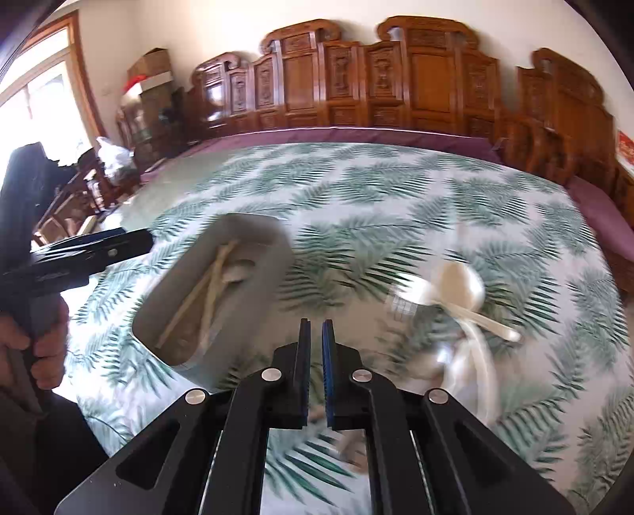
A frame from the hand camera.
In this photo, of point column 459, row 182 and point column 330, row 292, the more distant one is point column 459, row 182.
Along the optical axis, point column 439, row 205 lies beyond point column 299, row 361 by 10.4 inches.
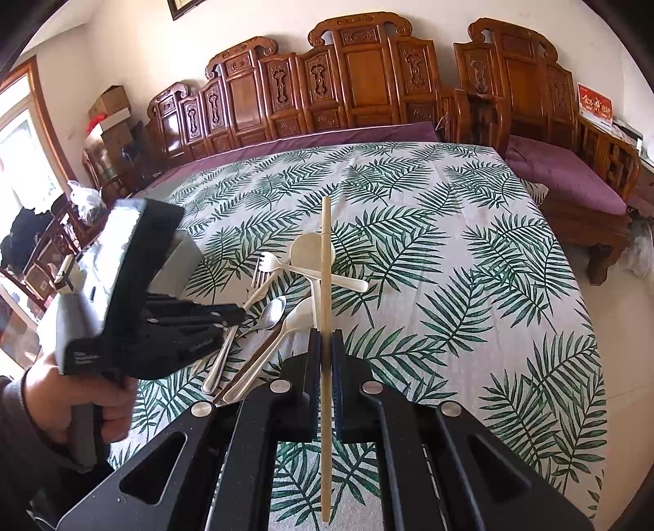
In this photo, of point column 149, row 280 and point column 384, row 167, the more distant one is point column 384, row 167.
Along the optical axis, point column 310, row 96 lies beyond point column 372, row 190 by 25.3 inches.
